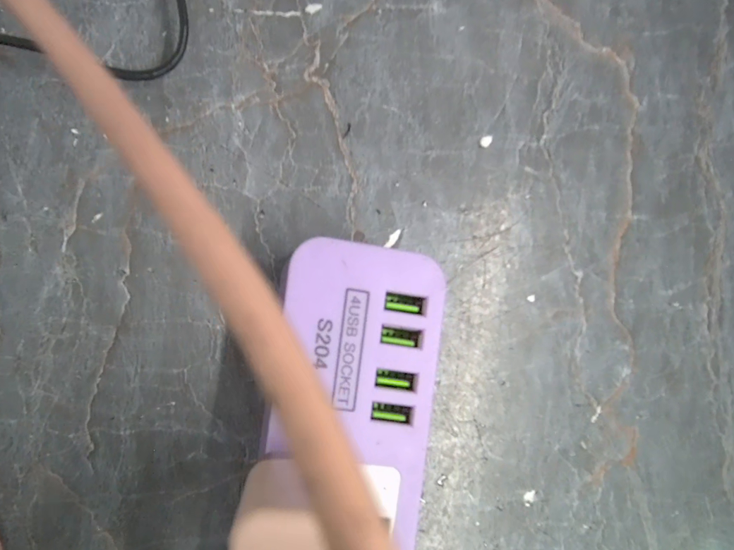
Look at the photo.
### please estimate depth for the spot at column 231, row 376
In centimeters, please. Digits only.
15.8

### How far is the spot at column 241, row 445 from me, looking through this camera? In centimeters, please. Digits only.
15.7

### So is the spot at column 164, row 241 further from the camera than 40cm, would you say? (yes/no)
No

### Can you tell if the spot at column 429, row 193 is closer to the camera than the spot at column 227, row 338? (yes/no)
No

